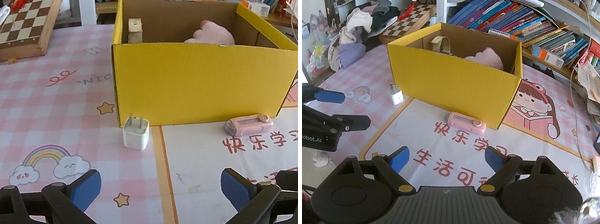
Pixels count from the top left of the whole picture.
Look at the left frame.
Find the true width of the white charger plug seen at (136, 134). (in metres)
0.030 metres
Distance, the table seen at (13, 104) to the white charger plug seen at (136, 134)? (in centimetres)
22.8 centimetres
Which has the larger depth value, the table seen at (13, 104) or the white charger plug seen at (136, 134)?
the table
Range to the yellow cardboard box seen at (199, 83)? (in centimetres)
24.6 centimetres
